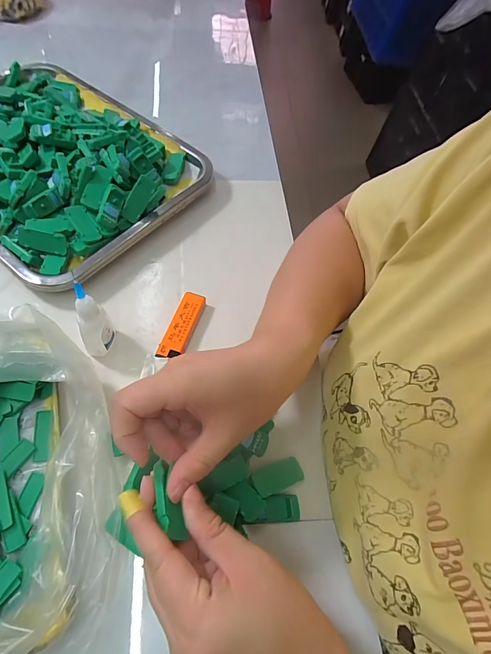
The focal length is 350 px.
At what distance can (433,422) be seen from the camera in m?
0.229

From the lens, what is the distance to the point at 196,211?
0.437 m

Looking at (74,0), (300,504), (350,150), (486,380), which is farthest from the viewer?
(350,150)

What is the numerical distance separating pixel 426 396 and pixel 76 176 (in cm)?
37.5

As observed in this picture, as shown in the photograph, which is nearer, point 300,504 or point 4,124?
point 300,504

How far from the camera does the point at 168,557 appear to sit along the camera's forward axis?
169 mm

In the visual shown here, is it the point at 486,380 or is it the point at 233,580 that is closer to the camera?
the point at 233,580

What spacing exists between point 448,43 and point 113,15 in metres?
1.188

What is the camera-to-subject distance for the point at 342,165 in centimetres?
201.7

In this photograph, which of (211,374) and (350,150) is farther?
(350,150)

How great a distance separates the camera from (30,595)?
7.95 inches

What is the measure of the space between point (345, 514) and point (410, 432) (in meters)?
0.079

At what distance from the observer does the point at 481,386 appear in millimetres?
210

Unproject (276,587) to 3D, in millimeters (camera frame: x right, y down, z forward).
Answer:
(14, 135, 174)

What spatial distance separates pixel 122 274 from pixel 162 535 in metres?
0.274

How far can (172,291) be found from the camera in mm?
368

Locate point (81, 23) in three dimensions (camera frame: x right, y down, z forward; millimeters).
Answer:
(-304, -547, 648)

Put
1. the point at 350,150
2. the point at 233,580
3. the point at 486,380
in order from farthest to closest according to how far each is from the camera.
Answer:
1. the point at 350,150
2. the point at 486,380
3. the point at 233,580

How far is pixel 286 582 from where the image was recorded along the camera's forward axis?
0.591ft

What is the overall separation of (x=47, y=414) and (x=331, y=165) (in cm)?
204.9

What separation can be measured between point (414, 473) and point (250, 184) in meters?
0.381

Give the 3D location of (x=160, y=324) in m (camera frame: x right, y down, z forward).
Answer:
(-0.088, -0.001, 0.344)

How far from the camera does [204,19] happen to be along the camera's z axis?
0.826 metres
